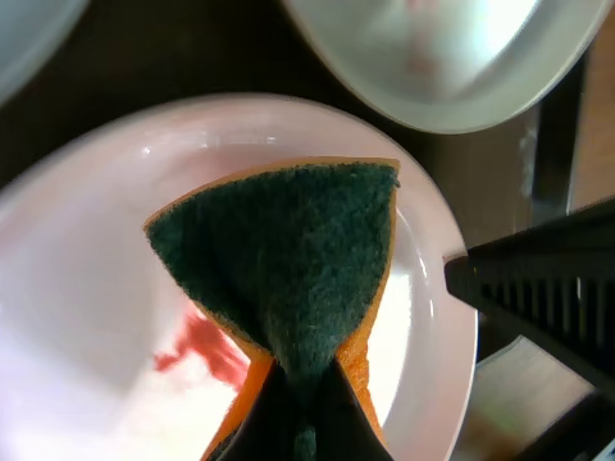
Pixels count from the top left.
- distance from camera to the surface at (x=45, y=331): 4.4 in
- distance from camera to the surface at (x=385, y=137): 6.0 in
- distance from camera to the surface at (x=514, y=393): 10.7 in
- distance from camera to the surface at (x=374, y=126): 6.5 in
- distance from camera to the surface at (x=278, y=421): 2.6 in
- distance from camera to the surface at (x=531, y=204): 9.2 in
